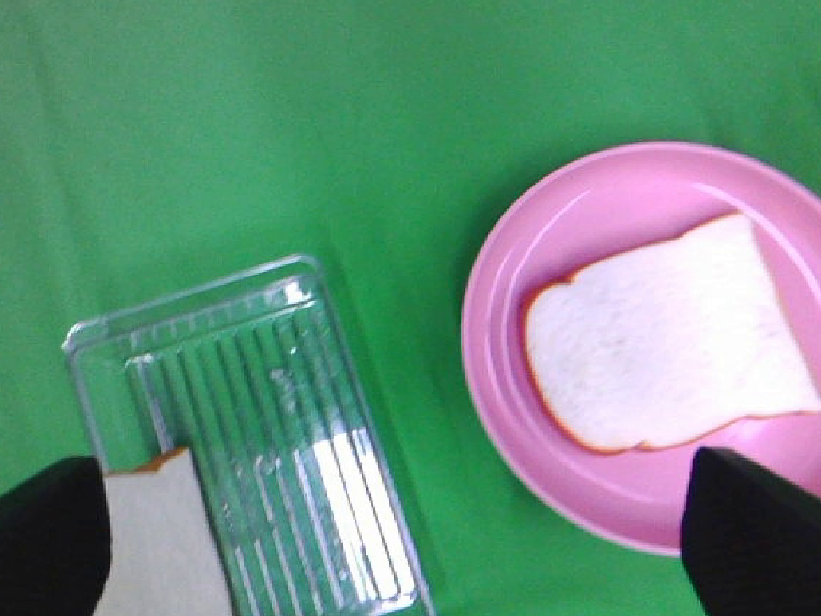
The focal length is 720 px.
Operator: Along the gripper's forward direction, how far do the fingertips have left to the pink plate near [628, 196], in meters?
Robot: around 0.286 meters
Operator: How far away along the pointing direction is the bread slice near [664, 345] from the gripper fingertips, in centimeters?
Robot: around 23.3 centimeters
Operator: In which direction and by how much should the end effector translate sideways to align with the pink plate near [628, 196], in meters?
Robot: right: 0.131 meters
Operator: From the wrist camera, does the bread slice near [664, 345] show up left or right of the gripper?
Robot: right
